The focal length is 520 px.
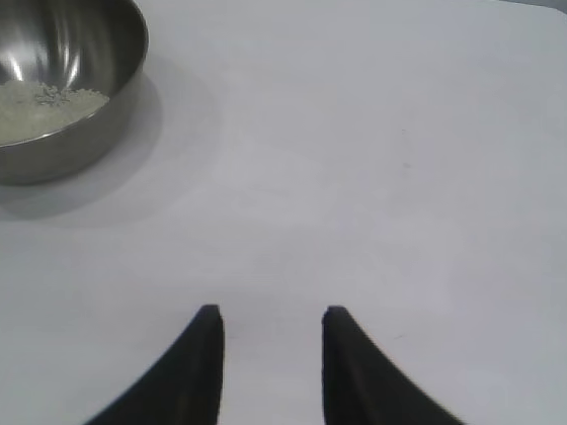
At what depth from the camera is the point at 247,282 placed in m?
0.365

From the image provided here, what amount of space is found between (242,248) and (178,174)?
0.289ft

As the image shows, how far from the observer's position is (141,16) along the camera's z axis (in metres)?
0.406

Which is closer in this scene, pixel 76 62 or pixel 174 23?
pixel 76 62

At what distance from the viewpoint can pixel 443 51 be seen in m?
0.548

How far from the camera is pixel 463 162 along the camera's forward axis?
45.2 centimetres

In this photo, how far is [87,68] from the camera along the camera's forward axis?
458mm

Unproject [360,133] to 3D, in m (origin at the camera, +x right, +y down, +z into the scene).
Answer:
(0.069, -0.071, 0.465)

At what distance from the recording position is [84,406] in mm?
308

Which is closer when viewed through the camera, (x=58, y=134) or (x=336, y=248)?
(x=58, y=134)

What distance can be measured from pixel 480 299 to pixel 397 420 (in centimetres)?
32.1

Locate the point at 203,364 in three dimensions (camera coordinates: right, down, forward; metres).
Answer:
(-0.014, 0.027, 0.091)

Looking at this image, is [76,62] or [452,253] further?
[76,62]

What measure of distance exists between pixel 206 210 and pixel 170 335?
103mm

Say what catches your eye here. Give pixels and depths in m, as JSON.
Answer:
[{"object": "rice", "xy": [24, 109], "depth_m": 0.438}]

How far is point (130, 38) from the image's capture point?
422mm

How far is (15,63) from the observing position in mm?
454

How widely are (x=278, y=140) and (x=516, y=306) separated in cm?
22.7
